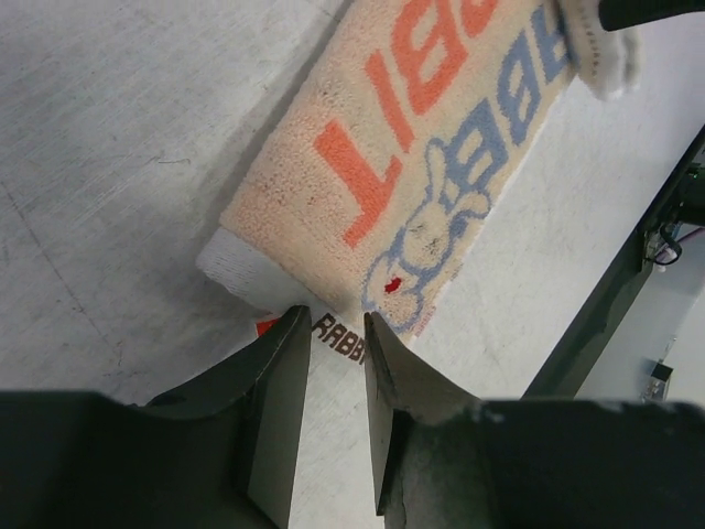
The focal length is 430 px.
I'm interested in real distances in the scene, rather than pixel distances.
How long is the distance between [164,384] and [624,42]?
0.242 m

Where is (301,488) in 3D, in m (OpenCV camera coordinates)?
(-0.023, 0.102, 0.201)

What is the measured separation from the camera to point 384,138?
0.482ft

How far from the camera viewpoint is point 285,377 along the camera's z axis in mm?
101

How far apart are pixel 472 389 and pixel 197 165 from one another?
237mm

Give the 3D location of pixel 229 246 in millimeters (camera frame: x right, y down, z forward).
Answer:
(-35, -7, 125)

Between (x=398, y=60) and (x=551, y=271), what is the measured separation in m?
0.229

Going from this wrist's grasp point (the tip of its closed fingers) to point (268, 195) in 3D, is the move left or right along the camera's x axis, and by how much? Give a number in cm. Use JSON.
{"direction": "left", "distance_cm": 1.8}

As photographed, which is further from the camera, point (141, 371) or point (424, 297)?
point (424, 297)

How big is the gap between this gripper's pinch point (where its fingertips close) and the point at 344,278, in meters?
0.015

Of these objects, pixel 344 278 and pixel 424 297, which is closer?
pixel 344 278

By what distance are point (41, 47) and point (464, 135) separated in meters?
0.145

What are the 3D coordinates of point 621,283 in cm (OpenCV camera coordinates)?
(29.1, 1.5, 45.9)

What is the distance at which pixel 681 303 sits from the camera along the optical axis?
0.758 metres

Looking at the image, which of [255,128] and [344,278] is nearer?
[255,128]

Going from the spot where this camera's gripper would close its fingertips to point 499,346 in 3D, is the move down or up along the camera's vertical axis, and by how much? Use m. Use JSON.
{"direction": "down", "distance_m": 0.036}

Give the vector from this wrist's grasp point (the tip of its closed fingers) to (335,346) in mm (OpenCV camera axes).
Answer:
(-1, 14, 27)

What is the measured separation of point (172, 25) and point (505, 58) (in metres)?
0.138

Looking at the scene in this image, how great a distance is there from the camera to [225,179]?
127 millimetres

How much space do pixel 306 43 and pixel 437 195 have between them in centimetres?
8.1

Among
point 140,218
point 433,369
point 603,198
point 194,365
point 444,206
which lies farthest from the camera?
point 603,198

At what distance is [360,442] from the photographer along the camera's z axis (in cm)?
22.1

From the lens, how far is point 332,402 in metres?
0.194

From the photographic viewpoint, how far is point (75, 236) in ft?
0.348

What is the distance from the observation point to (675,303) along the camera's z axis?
72.3 cm

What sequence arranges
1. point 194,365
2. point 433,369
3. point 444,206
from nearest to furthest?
point 433,369 → point 194,365 → point 444,206

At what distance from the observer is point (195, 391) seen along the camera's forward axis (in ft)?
0.258
